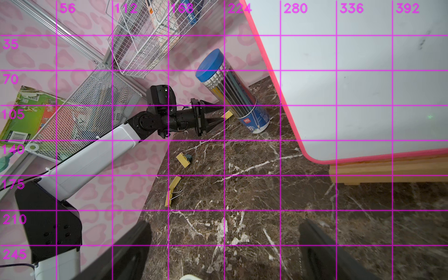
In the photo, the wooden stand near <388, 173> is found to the right of the gripper.
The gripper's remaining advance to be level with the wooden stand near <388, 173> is 7.8cm.
